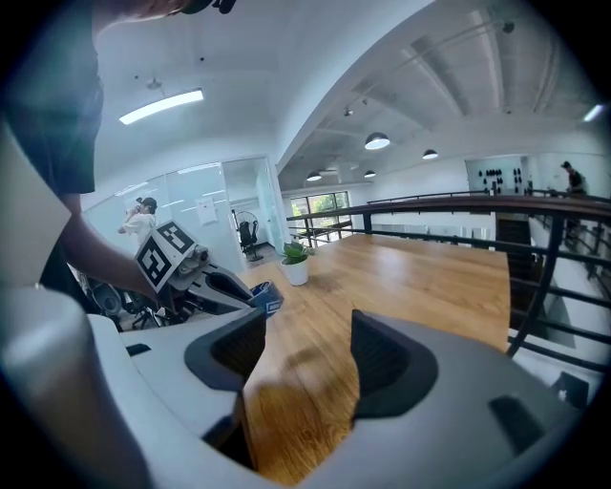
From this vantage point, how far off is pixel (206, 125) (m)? roughly 2.06 m
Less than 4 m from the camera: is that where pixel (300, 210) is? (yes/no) no
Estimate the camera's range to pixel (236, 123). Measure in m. roughly 2.31 m
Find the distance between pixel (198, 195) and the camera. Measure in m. roughly 2.26 m
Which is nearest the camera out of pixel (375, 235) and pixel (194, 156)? pixel (375, 235)
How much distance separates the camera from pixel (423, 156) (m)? roughly 3.68 m
